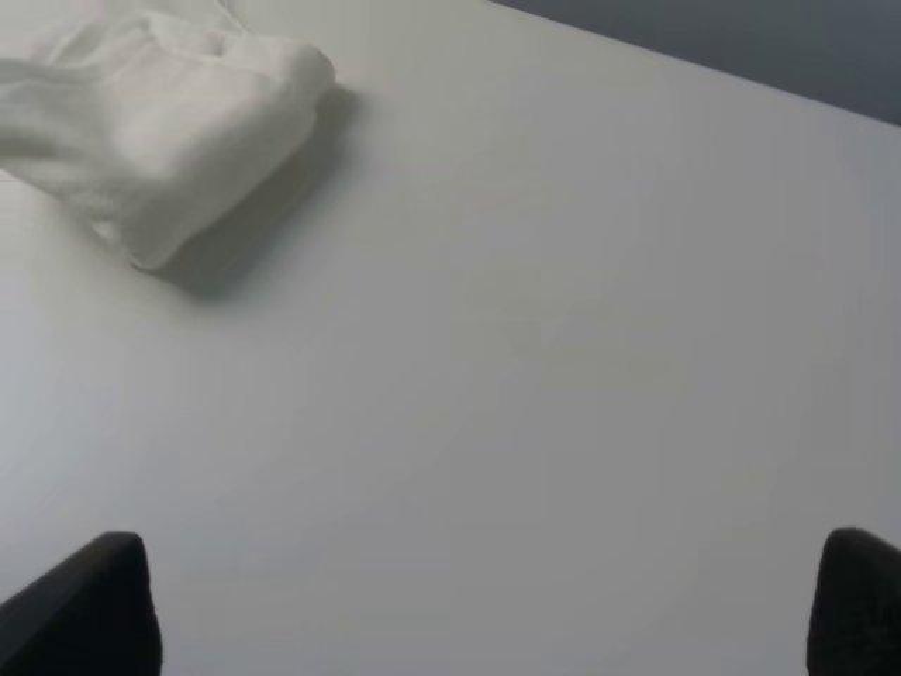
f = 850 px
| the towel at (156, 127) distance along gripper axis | 42cm. |
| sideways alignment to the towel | Left by 16cm. |
